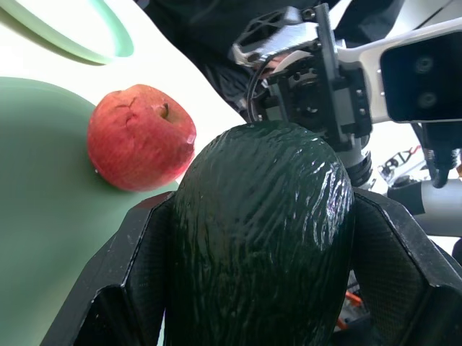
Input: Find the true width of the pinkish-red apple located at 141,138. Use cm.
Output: 7.2 cm
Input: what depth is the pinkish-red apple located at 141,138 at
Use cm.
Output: 18.0 cm
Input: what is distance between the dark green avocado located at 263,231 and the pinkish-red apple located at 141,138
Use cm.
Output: 13.5 cm
